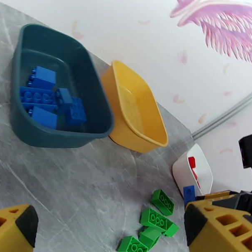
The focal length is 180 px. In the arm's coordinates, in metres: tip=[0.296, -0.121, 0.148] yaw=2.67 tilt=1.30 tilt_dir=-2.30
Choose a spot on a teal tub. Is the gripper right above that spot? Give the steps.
Teal tub: at (54, 138)
Going straight down, the gripper lands at: (34, 227)
Error right in the image ≈ -0.011 m, after correcting for the viewing angle (in raw pixels, the point is right of the landing spot)
Error up in the image ≈ 0.105 m
Image right, in the arm's axes = (cos(yaw), sin(yaw)) = (cos(2.67), sin(2.67)) = (-0.891, 0.454)
Image up, in the arm's axes = (-sin(yaw), cos(yaw)) = (-0.454, -0.891)
Move = error right × image right + error up × image up = -0.011 × (-0.891, 0.454) + 0.105 × (-0.454, -0.891) = (-0.038, -0.099) m
Goal = tip + move = (0.296, -0.121) + (-0.038, -0.099) = (0.258, -0.220) m
Distance to move = √((-0.038)² + (-0.099)²) = 0.106 m
Lined up (within 0.02 m)? 0.106 ≥ 0.02, so no
